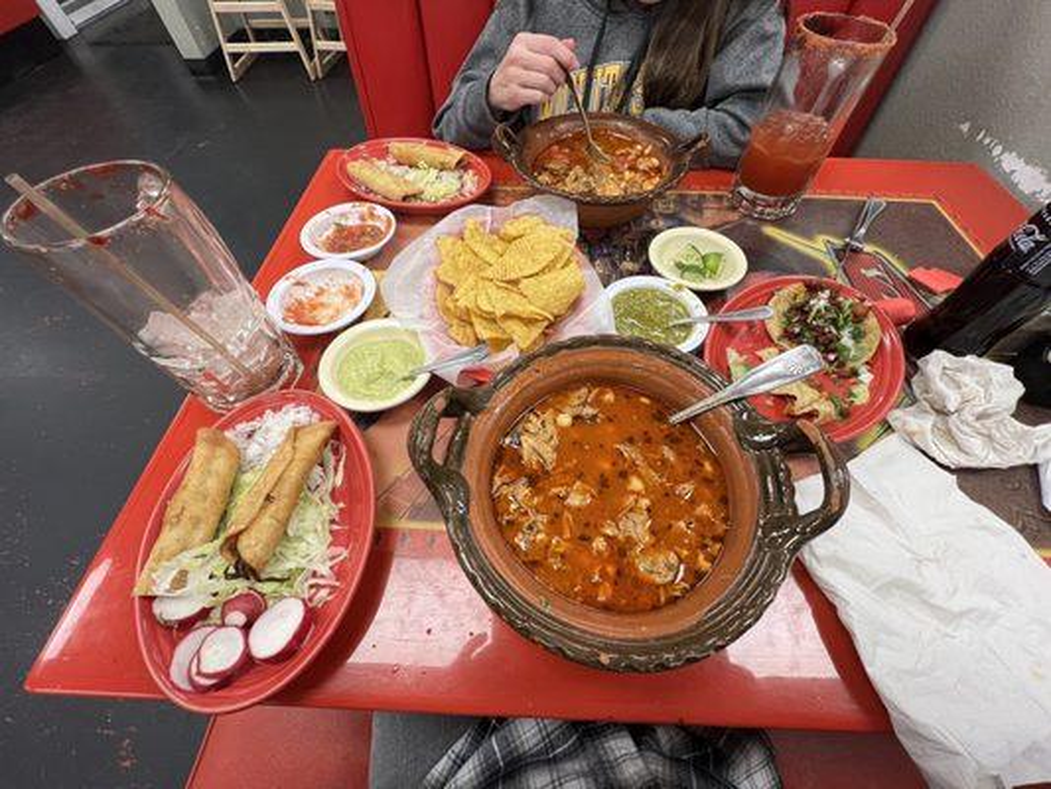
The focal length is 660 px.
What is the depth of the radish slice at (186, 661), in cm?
41.6
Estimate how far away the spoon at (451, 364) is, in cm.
53.1
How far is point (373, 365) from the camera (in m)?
0.544
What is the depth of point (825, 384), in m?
0.556
